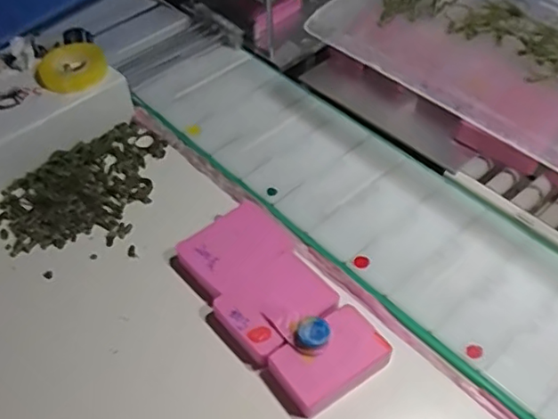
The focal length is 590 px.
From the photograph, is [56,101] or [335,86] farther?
[335,86]

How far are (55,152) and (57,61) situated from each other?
78 millimetres

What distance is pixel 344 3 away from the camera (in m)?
0.473

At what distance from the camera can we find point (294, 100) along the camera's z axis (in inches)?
21.18

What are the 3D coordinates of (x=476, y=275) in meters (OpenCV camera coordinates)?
(0.135, 0.046, 0.409)

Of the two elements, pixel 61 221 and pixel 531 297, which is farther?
pixel 61 221

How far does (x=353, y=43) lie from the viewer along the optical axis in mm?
445

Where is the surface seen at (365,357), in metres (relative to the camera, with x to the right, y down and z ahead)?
(0.052, 0.090, 0.354)

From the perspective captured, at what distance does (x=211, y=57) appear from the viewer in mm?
588

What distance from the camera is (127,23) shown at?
649 millimetres

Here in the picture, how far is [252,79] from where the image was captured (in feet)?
1.836

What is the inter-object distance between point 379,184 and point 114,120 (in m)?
0.235

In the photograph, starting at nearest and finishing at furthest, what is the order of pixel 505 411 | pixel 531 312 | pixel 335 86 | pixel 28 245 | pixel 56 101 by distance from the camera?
pixel 505 411 < pixel 531 312 < pixel 28 245 < pixel 56 101 < pixel 335 86

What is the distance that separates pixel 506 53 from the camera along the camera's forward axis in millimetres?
413

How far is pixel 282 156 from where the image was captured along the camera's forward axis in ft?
1.608

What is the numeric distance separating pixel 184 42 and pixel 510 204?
350 mm

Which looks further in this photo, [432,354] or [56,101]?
[56,101]

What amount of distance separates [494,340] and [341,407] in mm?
279

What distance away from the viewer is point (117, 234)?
1.470ft

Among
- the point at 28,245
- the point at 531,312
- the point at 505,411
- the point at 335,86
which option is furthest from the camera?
the point at 335,86

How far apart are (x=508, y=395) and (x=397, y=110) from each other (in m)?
0.295

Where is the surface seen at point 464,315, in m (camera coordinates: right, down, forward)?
(0.121, 0.070, 0.387)

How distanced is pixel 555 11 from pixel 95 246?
14.72 inches
